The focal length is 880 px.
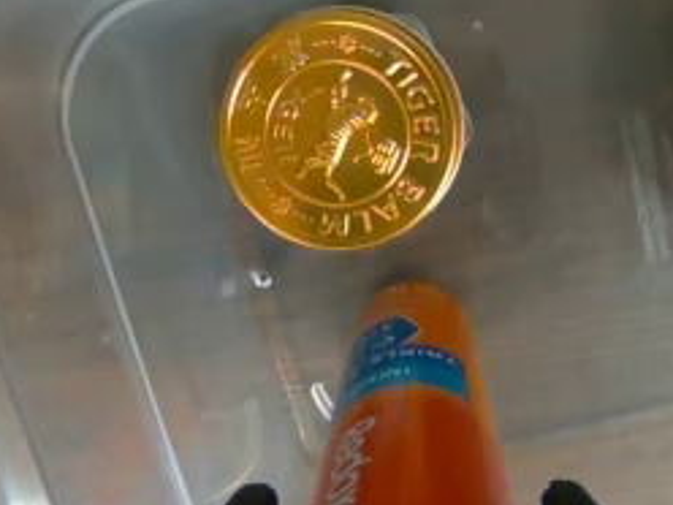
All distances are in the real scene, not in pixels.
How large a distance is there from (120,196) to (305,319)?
51 mm

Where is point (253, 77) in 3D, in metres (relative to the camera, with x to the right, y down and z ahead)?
(-0.013, -0.029, 0.144)

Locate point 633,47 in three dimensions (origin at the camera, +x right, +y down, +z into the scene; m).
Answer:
(0.066, -0.046, 0.189)

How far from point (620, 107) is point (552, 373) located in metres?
0.065

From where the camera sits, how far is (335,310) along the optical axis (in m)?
0.210

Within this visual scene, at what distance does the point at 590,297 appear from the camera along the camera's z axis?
0.665 feet

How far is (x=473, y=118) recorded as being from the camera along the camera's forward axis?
0.196 metres

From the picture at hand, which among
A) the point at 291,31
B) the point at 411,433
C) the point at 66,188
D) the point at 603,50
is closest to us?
the point at 411,433

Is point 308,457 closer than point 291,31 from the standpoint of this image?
No

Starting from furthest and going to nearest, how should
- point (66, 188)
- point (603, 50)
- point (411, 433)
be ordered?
point (66, 188), point (603, 50), point (411, 433)

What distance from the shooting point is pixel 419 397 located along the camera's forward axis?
0.123 meters

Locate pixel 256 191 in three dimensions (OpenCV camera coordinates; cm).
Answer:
(-1.3, -1.0, 14.9)

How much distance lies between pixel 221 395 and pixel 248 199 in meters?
0.082

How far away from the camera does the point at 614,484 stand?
0.698 feet

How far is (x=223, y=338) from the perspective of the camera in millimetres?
214

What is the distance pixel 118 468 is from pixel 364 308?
0.077 metres

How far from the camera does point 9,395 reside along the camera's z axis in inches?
8.81

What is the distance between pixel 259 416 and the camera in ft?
0.715

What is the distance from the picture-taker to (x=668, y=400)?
20.6cm

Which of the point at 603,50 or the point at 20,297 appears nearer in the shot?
the point at 603,50

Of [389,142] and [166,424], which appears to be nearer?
[389,142]

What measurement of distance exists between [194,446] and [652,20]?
14.7 centimetres

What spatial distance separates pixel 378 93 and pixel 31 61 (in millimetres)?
99
